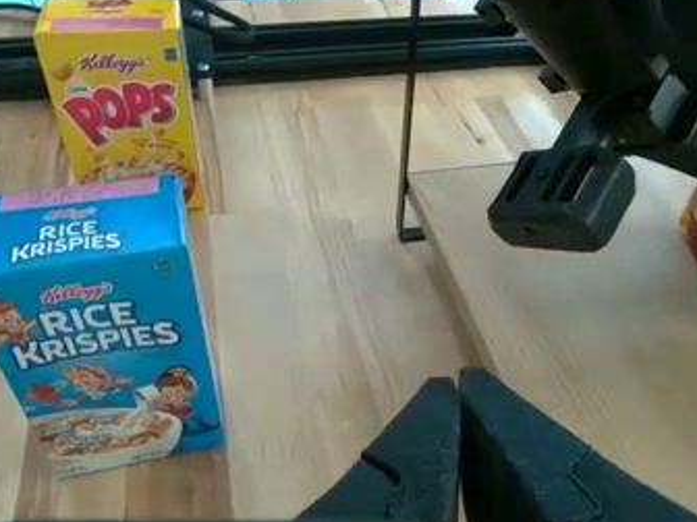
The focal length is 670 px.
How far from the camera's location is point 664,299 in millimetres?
319

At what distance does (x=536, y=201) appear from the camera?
0.245 meters

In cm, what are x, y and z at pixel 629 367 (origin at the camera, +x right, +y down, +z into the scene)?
(12.5, 4.7, 28.8)

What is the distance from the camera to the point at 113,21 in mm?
366

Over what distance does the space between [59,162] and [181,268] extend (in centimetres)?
29.2

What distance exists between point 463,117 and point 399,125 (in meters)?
0.056

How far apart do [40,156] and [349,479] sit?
1.573 ft

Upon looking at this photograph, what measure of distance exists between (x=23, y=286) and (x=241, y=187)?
24.6cm

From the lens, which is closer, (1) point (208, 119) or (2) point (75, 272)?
(2) point (75, 272)

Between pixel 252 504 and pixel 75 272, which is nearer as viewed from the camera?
pixel 75 272

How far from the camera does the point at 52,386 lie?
0.847ft

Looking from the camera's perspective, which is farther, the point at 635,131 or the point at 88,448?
the point at 88,448

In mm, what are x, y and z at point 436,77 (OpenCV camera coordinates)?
(78, -161, 591)

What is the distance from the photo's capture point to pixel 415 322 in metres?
0.371

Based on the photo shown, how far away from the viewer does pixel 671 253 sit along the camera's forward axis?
1.132ft

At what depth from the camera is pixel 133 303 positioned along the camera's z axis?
24.1 centimetres

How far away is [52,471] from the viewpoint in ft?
0.988
